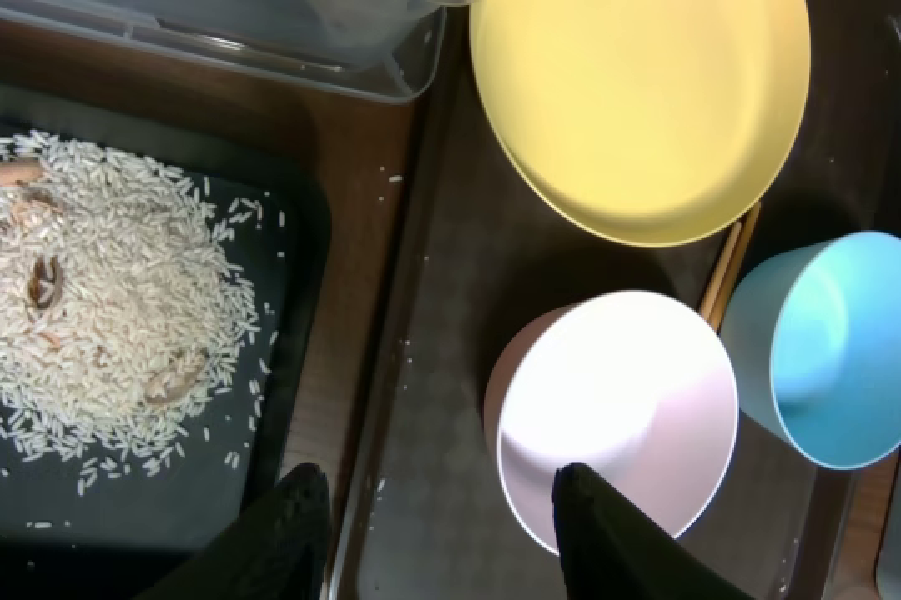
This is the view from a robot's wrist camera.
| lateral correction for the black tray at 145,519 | left |
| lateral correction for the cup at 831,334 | right |
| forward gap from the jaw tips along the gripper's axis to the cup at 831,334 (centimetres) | 20.7 |
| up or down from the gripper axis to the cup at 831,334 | down |
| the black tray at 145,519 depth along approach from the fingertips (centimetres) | 8.8 |
